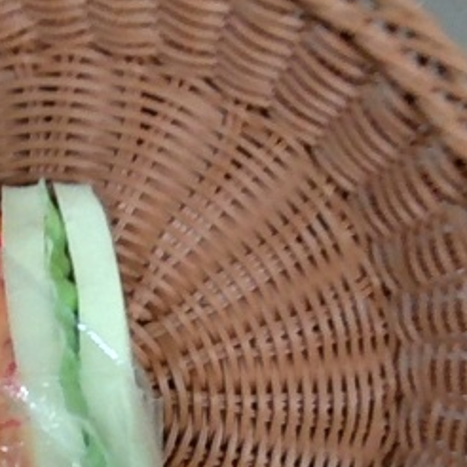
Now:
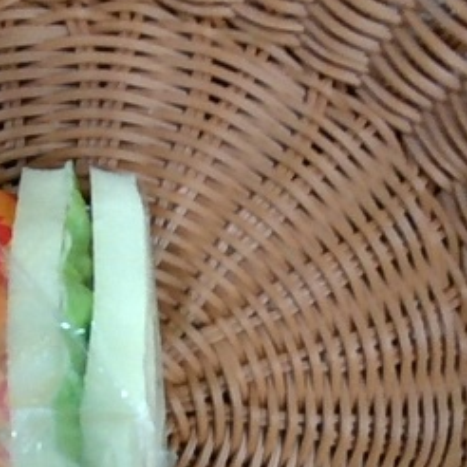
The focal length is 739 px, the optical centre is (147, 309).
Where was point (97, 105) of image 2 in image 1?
[44, 136]
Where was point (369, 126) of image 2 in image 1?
[281, 141]
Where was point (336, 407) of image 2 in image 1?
[268, 387]
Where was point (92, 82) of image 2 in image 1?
[39, 117]
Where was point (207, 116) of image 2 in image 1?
[140, 141]
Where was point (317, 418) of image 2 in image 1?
[252, 398]
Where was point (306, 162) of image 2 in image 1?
[227, 176]
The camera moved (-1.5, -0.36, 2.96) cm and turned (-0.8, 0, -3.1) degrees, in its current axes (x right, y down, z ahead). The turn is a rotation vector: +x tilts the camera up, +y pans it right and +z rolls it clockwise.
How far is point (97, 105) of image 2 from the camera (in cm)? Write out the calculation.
Match in image 1: (44, 136)
Lens distortion: small
Corrected for the turn = (44, 136) rotated by (0.8, 0, 3.1) degrees = (53, 120)
Disparity in x = 53 - 97 = -44 px
Pixels from centre = 53 - 147 = -94 px
Depth = (focal length * move right - pixels from centre * move ahead) / disparity = (739 * (-1.5) - (-94) * 2.96) / (-44) = (-1108.5 - (-278.24)) / (-44) = -830.26 / (-44) = 18.9 cm
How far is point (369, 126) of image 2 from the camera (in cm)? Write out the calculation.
Match in image 1: (281, 141)
Lens distortion: small
Corrected for the turn = (281, 141) rotated by (0.8, 0, 3.1) degrees = (291, 138)
Disparity in x = 291 - 369 = -78 px
Pixels from centre = 291 - 147 = 144 px
Depth = (focal length * move right - pixels from centre * move ahead) / disparity = (739 * (-1.5) - 144 * 2.96) / (-78) = (-1108.5 - 426.24) / (-78) = -1534.74 / (-78) = 19.7 cm
